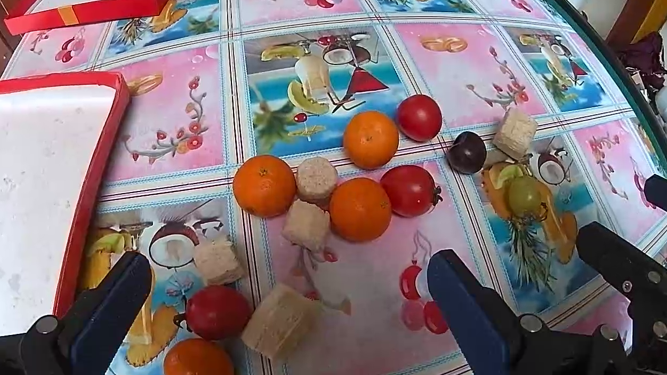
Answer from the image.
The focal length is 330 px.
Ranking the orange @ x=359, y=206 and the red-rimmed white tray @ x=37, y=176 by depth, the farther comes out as the red-rimmed white tray.
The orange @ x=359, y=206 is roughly 1.3 inches across.
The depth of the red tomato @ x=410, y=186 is 6.9 inches.
